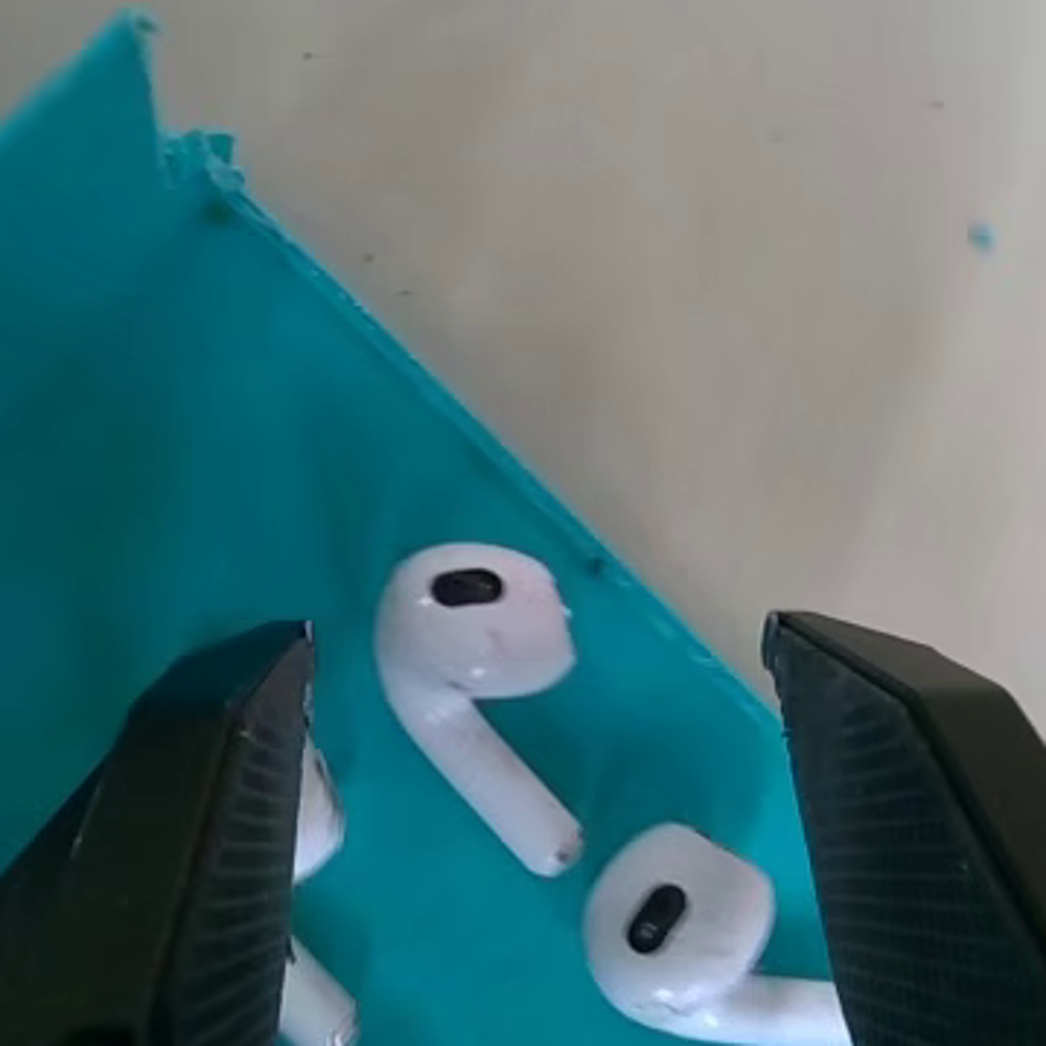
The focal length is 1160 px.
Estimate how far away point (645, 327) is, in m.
0.123
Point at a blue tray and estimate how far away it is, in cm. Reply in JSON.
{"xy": [129, 386], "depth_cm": 11.0}
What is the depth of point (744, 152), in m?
0.125
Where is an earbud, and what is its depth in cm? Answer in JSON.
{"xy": [680, 913], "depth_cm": 10.6}
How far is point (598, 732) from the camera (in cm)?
11.3
